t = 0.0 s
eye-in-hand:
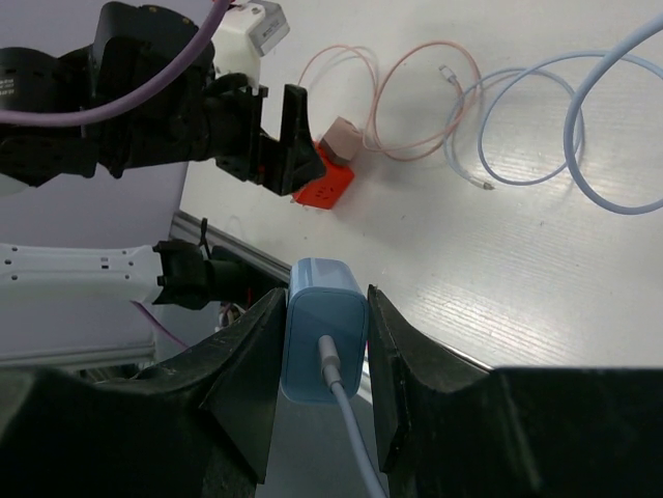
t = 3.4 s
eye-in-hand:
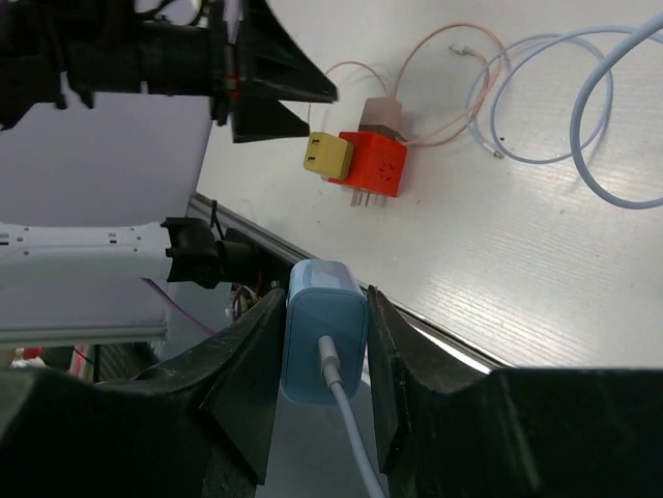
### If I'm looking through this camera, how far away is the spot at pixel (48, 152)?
668 millimeters

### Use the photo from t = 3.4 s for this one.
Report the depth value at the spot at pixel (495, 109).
388 millimeters

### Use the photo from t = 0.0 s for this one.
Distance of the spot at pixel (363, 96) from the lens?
512 millimeters

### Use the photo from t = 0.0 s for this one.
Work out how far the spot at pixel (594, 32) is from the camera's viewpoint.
336 millimeters

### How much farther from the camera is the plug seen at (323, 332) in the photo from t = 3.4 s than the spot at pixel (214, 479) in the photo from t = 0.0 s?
63 millimeters

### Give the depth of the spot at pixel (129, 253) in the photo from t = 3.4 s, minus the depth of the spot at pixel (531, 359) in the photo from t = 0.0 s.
141 millimeters

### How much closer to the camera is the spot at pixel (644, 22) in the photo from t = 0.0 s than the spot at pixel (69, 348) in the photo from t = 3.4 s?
967 millimeters

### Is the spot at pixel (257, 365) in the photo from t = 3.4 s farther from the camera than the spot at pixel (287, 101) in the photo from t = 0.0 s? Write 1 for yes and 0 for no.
0

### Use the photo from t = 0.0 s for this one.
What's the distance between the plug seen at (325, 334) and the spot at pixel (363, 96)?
436 millimeters

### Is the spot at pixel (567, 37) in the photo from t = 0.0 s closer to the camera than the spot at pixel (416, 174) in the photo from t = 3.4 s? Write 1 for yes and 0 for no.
1

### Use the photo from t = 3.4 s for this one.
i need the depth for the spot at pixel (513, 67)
380 millimeters

